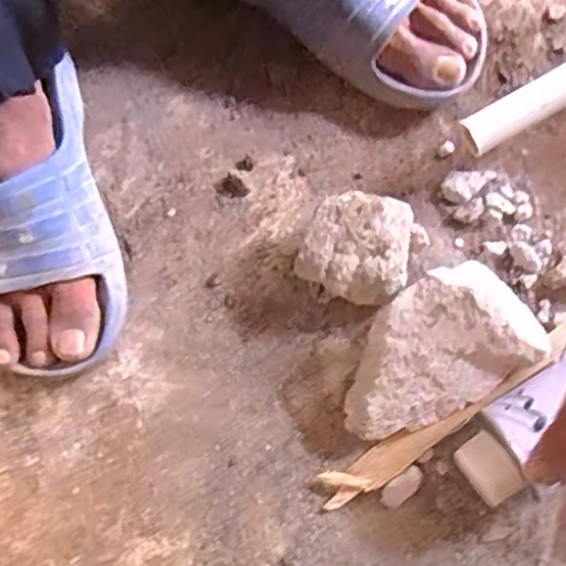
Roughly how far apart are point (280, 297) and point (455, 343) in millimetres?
133

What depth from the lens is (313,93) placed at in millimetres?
528

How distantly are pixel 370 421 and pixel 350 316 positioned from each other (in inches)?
3.26

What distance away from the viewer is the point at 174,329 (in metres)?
0.48

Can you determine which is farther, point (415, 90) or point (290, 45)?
point (290, 45)

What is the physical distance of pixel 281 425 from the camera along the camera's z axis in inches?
17.89

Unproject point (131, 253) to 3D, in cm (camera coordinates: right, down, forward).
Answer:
(-10.6, -1.9, 50.2)

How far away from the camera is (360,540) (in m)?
0.42

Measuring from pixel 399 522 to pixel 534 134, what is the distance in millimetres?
298

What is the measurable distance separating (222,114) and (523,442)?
0.33 meters

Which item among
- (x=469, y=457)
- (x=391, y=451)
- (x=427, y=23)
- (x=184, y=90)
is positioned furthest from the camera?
(x=184, y=90)

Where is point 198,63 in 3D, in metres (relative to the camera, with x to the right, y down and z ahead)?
(-0.062, -0.167, 0.550)

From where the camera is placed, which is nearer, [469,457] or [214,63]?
[469,457]

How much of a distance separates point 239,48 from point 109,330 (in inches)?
9.52

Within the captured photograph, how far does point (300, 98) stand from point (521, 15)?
178mm

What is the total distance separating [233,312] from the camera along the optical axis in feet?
1.58

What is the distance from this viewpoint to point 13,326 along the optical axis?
46.6cm

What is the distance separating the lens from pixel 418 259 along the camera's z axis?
0.48 metres

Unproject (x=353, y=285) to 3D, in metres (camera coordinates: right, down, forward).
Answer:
(0.047, 0.002, 0.441)

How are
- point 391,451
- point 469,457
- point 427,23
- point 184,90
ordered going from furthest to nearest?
point 184,90, point 427,23, point 391,451, point 469,457

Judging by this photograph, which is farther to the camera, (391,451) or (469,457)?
(391,451)

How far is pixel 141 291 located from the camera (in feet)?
1.62

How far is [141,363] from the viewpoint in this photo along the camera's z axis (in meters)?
0.47
